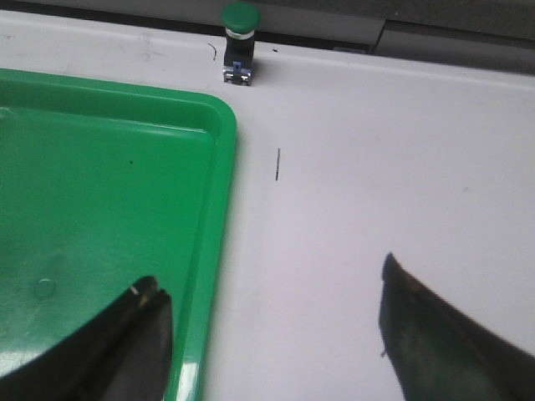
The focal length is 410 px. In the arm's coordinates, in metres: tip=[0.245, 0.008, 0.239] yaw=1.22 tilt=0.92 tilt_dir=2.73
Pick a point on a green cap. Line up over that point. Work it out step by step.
Green cap: at (240, 16)
Going straight down, the gripper lands at: (256, 393)
Offset right in the image ~ -0.017 m
Offset up in the image ~ 0.310 m
Image right, in the arm's axes = (cos(yaw), sin(yaw)) = (cos(1.22), sin(1.22)) = (0.344, 0.939)
Image up, in the arm's axes = (-sin(yaw), cos(yaw)) = (-0.939, 0.344)
Move = offset right * image right + offset up * image up = -0.017 * (0.344, 0.939) + 0.310 * (-0.939, 0.344) = (-0.297, 0.091) m
Target = tip + move = (0.245, 0.008) + (-0.297, 0.091) = (-0.052, 0.099) m
Length of the move = sqrt((-0.297)**2 + 0.091**2) = 0.311 m
Lined up before the move (within 0.02 m)? 0.311 >= 0.02, so no
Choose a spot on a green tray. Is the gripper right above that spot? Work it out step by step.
Green tray: at (115, 170)
Going straight down, the gripper lands at: (256, 393)
Offset right in the image ~ -0.129 m
Offset up in the image ~ 0.183 m
Image right, in the arm's axes = (cos(yaw), sin(yaw)) = (cos(1.22), sin(1.22)) = (0.344, 0.939)
Image up, in the arm's axes = (-sin(yaw), cos(yaw)) = (-0.939, 0.344)
Move = offset right * image right + offset up * image up = -0.129 * (0.344, 0.939) + 0.183 * (-0.939, 0.344) = (-0.216, -0.058) m
Target = tip + move = (0.245, 0.008) + (-0.216, -0.058) = (0.029, -0.050) m
Length of the move = sqrt((-0.216)**2 + (-0.058)**2) = 0.224 m
Lined up (within 0.02 m)? 0.224 >= 0.02, so no
